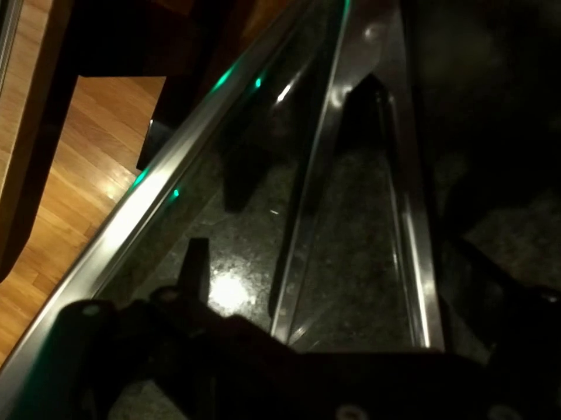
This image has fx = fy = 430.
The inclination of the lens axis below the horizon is 72°.
